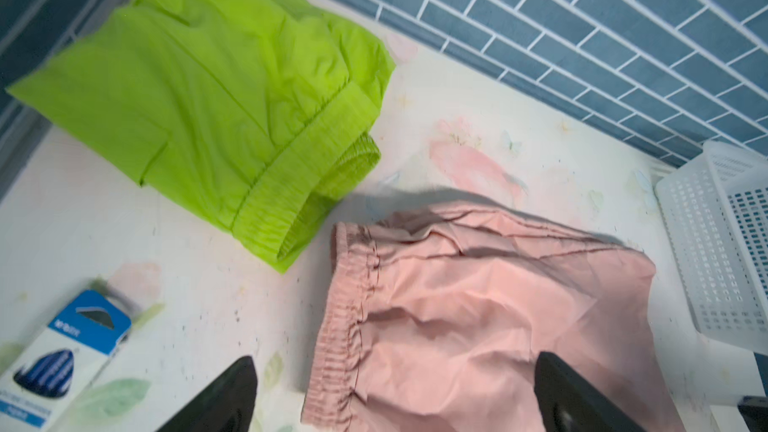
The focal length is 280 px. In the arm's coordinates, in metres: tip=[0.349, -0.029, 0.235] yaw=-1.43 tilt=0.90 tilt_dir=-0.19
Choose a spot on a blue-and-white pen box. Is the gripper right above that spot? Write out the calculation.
Blue-and-white pen box: at (69, 353)
Going straight down, the gripper lands at: (318, 339)
Gap right in the picture ≈ -0.175 m
Gap up in the picture ≈ -0.005 m
Picture right, in the arm's axes = (cos(yaw), sin(yaw)) = (cos(-1.43), sin(-1.43)) = (0.140, -0.990)
Picture up, in the arm's axes = (-sin(yaw), cos(yaw)) = (0.990, 0.140)
Move = gap right × picture right + gap up × picture up = -0.175 × (0.140, -0.990) + (-0.005) × (0.990, 0.140) = (-0.029, 0.173) m
New position = tip + move = (0.349, -0.029) + (-0.029, 0.173) = (0.320, 0.144) m
Distance to move = √((-0.029)² + 0.173²) = 0.175 m
Lined up (within 0.02 m)? 0.175 ≥ 0.02, so no
